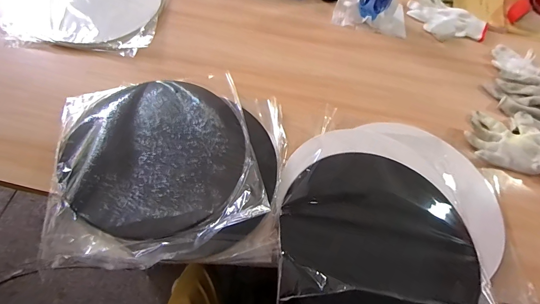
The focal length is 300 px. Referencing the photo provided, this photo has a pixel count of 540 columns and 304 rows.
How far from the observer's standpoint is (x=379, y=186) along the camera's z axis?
54.7 centimetres

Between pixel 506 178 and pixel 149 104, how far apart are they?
0.662m

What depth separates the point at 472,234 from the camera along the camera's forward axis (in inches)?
20.45

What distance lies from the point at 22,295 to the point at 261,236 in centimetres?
111.7

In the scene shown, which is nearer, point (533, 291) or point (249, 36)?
point (533, 291)

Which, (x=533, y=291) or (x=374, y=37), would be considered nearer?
(x=533, y=291)

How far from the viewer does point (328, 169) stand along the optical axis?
542 mm

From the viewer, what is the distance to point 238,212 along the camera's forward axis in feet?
1.487

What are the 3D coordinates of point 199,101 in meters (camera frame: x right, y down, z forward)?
(-0.134, -0.095, 0.550)

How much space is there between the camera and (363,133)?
1.932 feet

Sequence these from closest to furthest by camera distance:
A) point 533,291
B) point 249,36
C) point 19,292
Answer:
point 533,291
point 249,36
point 19,292

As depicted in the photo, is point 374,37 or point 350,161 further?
point 374,37

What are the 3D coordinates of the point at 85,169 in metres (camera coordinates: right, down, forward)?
(-0.285, 0.026, 0.441)

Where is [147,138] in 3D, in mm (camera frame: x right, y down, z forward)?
(-211, -23, 496)

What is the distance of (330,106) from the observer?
610 millimetres

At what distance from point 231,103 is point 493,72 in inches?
23.67

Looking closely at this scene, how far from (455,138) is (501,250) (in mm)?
214

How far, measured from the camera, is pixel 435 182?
1.809ft

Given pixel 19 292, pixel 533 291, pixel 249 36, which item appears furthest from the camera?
pixel 19 292

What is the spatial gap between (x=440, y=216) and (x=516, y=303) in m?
0.142

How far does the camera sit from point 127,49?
0.608m

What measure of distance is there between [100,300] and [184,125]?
86.9cm

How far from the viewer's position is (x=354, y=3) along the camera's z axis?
0.755 meters
